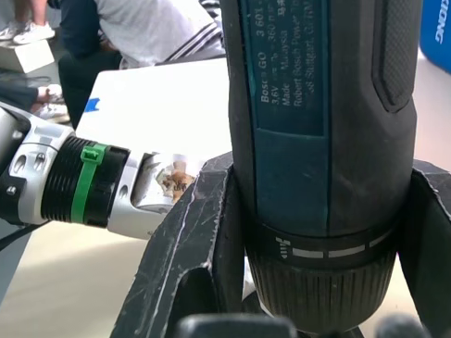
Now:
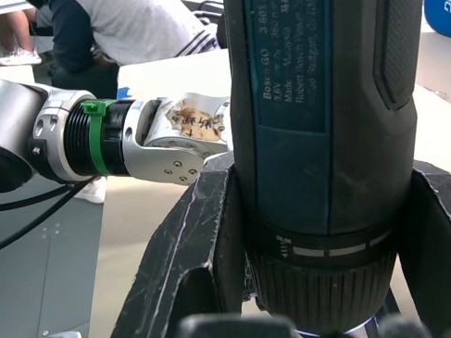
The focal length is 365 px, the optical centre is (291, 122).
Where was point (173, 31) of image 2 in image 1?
[178, 23]
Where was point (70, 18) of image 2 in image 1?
[77, 4]
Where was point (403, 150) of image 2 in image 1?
on the gripper
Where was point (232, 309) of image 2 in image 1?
on the gripper
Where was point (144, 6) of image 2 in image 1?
out of view
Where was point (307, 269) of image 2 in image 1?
on the gripper
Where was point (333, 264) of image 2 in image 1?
on the gripper
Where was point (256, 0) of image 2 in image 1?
on the gripper
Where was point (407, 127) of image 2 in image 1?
on the gripper
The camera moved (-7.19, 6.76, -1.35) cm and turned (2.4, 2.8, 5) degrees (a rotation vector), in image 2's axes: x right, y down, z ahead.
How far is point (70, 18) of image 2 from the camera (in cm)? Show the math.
In image 1: (77, 4)
Lens distortion: small
With the camera's turn undone = (77, 4) rotated by (-2.4, -2.8, -5) degrees = (46, 37)
Shift in x = 46 - 70 = -24 px
Pixels from centre = 46 - 291 = -245 px
Depth = (focal length × move right - pixels from centre × move ahead) / shift = (365 × (-7.19) - (-245) × (-1.35)) / (-24) = (-2624.35 - 330.75) / (-24) = -2955.1 / (-24) = 123.1 cm
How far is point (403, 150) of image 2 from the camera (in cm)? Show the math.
In image 1: it moves with the camera, so can't triangulate
Depth ≈ 6.7 cm
